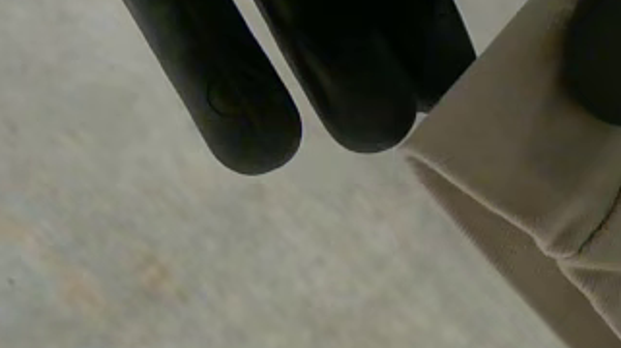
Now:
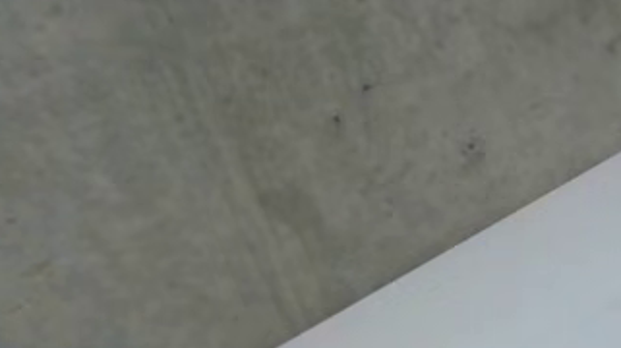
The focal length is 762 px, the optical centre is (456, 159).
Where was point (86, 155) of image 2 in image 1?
[434, 316]
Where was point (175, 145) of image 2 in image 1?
[491, 286]
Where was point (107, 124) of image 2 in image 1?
[440, 288]
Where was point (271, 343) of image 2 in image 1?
out of view
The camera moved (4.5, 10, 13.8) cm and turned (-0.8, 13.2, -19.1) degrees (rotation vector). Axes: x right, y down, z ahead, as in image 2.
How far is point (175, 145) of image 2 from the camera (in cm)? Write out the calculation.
Same point in image 1: (491, 286)
Lens distortion: small
With the camera's turn undone = (491, 286) rotated by (0.8, -13.2, 19.1) degrees = (274, 253)
Parallax in y = 253 - 145 = 108 px
Pixels from centre = 253 - 159 = 94 px
Depth = (focal length * move down - pixels from centre * move ahead) / parallax = (762 * 10 - 94 * 13.8) / 108 = (7620 - 1297.2) / 108 = 6322.8 / 108 = 58.5 cm
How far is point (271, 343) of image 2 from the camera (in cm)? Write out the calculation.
Same point in image 1: out of view, so can't triangulate
Estimated depth: about 62.8 cm
